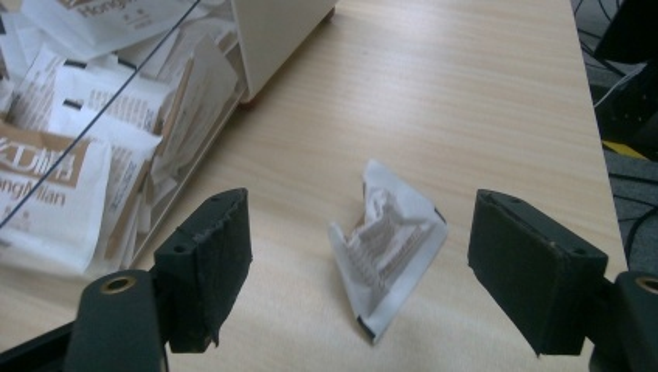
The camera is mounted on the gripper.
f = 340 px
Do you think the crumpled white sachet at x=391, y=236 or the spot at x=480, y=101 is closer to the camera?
The crumpled white sachet at x=391, y=236

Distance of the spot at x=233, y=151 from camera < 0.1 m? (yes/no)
No

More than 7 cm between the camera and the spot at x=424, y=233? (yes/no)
Yes

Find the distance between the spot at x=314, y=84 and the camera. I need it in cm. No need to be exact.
Approximately 23 cm

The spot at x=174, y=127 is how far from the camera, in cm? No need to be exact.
Approximately 14 cm

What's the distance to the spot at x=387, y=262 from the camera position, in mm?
Approximately 143 mm

